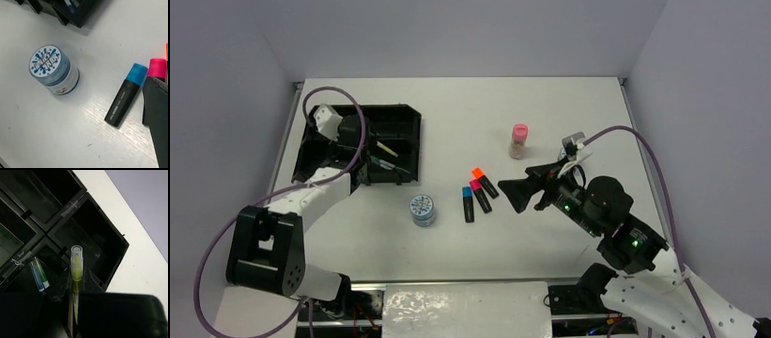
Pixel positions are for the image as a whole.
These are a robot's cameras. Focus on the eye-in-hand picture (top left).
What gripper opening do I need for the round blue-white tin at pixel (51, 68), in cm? 6.1 cm
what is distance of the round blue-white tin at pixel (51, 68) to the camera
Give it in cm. 43.3 cm
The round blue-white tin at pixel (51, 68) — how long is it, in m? 0.092 m
